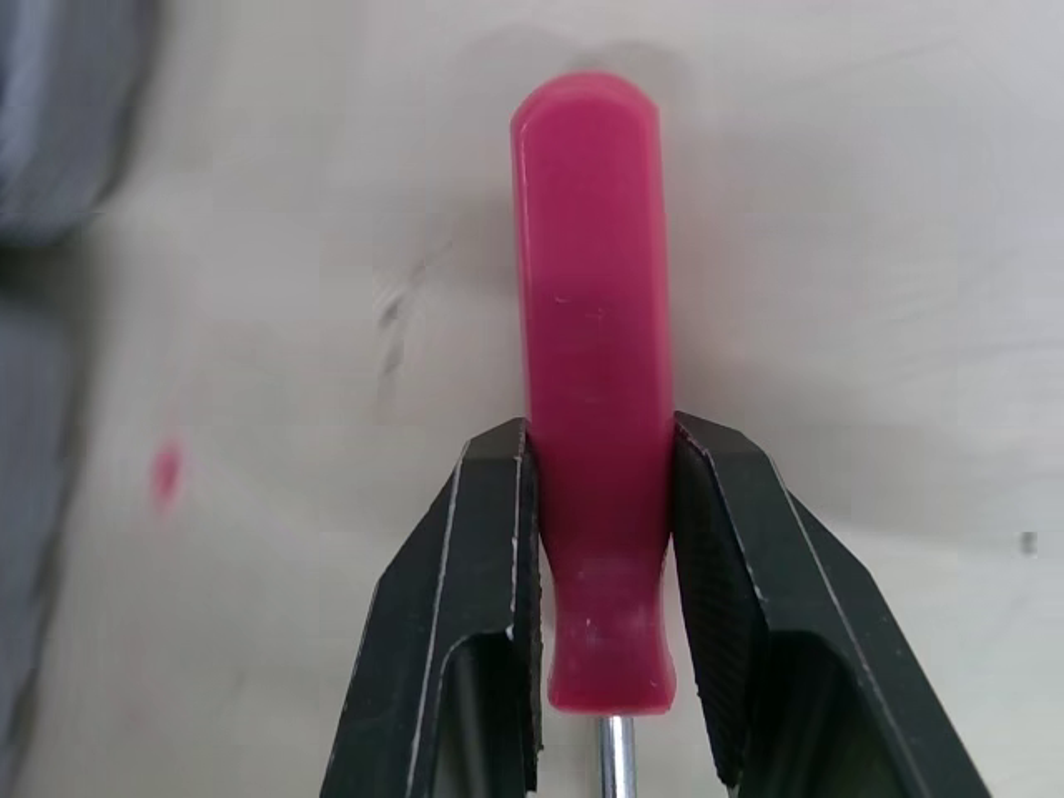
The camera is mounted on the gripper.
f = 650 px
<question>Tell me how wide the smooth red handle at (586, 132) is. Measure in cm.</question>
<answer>around 1.9 cm</answer>
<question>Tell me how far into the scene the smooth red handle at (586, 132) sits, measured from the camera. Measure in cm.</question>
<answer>around 8.3 cm</answer>
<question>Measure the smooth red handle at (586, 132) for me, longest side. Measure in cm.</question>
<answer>around 8.7 cm</answer>
